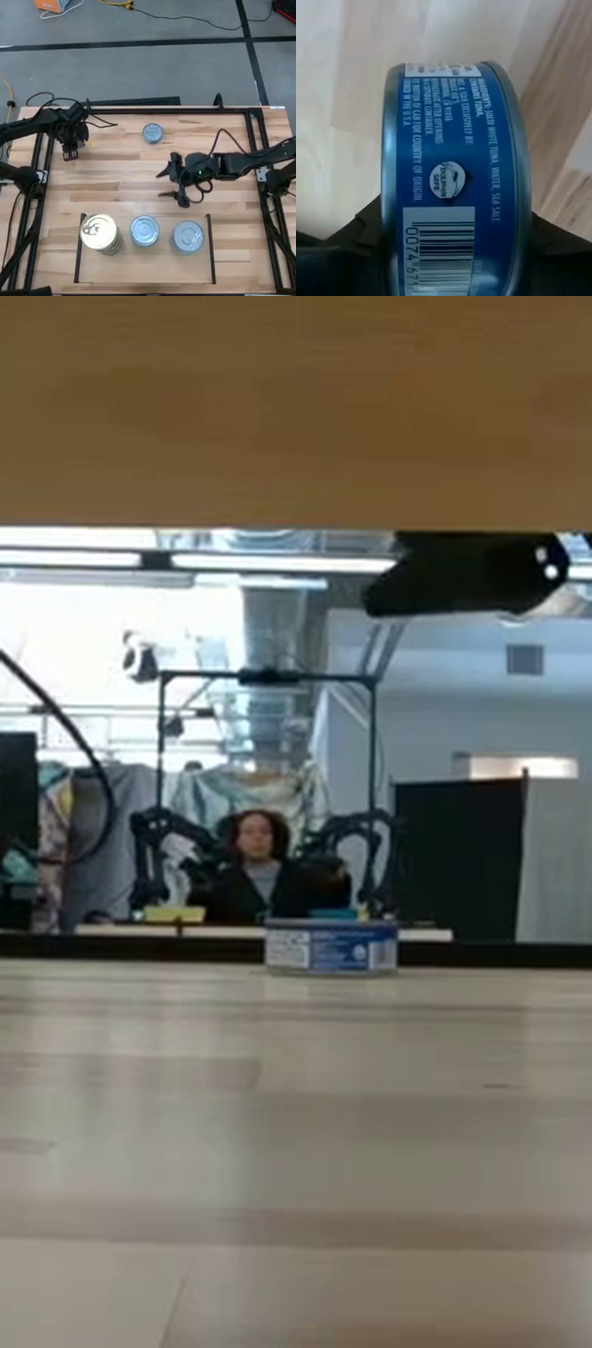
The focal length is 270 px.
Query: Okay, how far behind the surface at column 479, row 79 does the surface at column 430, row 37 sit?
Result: Around 5.3 cm deeper.
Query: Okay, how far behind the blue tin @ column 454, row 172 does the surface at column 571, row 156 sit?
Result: Around 8.3 cm deeper.
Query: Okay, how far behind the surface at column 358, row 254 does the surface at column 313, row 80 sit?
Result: Around 10.4 cm deeper.
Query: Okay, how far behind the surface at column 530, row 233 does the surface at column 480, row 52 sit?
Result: Around 6.7 cm deeper.
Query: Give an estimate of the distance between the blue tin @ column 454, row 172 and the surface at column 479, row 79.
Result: roughly 3.2 cm
